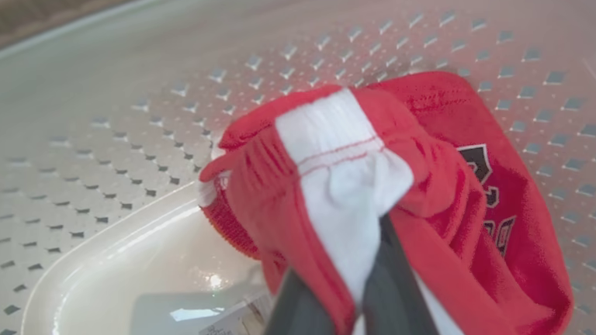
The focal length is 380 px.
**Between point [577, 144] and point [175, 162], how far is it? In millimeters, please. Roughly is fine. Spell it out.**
one hundred eighty-two millimetres

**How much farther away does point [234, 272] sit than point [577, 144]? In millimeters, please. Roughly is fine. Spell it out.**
eighty-four millimetres

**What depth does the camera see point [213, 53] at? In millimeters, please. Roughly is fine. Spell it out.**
one hundred twenty-eight millimetres

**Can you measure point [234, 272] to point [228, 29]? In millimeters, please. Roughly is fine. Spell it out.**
one hundred forty-eight millimetres

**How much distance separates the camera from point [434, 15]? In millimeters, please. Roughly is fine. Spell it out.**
one hundred forty millimetres

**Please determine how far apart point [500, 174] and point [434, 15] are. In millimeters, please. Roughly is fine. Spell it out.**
seventy-two millimetres

